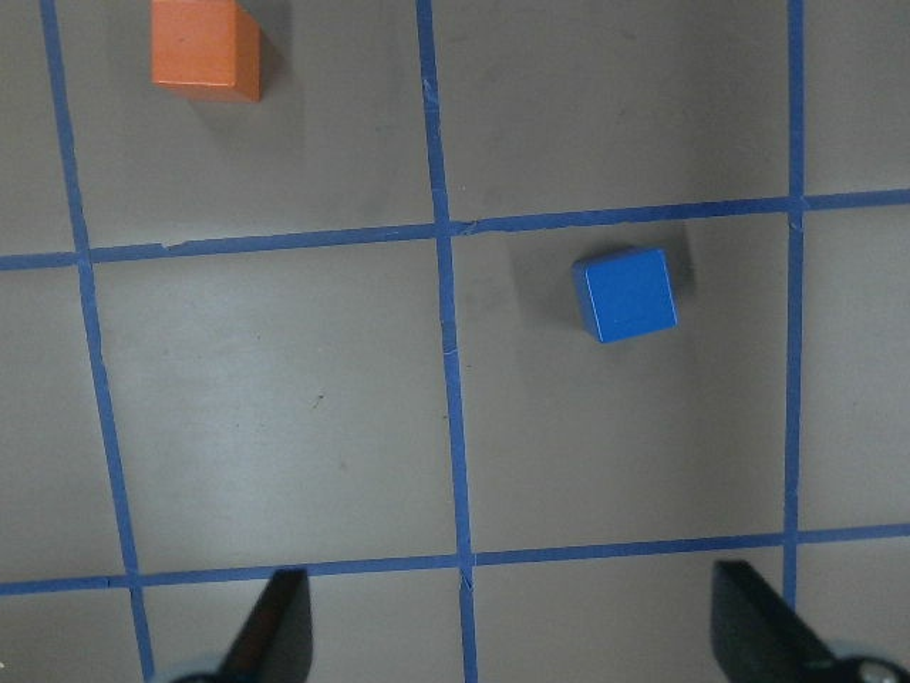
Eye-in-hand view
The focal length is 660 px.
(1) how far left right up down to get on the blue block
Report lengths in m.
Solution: 0.088 to the right; 0.061 up
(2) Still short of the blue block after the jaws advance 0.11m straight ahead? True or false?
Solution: true
